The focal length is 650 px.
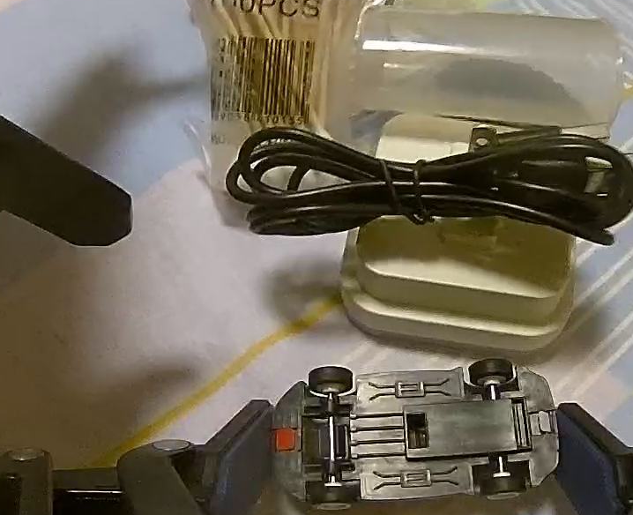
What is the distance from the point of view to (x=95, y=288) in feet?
0.62

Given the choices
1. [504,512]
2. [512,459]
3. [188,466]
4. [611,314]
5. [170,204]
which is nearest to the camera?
[188,466]

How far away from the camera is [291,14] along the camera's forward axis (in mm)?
178

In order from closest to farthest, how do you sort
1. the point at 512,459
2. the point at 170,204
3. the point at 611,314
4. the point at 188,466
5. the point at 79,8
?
the point at 188,466
the point at 512,459
the point at 611,314
the point at 170,204
the point at 79,8

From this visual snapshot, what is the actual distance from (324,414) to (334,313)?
0.05 metres

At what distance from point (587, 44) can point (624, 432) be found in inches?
4.14

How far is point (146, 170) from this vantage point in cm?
21.0

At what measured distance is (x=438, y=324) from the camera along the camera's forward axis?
0.16 m

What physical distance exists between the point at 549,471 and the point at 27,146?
118 mm

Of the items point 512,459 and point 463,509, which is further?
point 463,509

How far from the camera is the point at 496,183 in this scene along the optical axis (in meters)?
0.14

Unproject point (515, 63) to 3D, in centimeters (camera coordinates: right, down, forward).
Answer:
(5.2, -5.3, 16.7)

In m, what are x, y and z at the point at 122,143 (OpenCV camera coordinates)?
(-0.067, -0.039, 0.218)

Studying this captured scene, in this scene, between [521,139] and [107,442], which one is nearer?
[521,139]

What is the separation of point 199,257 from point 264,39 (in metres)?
0.07

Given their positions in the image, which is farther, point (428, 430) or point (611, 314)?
point (611, 314)

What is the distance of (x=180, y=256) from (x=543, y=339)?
0.10 metres

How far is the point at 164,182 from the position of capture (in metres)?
0.21

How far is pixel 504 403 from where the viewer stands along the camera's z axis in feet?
0.42

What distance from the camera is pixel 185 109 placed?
0.22 meters

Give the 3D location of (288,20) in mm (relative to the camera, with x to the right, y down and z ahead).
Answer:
(-9, -66, 178)

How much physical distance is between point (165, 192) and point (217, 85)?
4.3 cm

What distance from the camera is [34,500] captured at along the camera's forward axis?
0.251ft
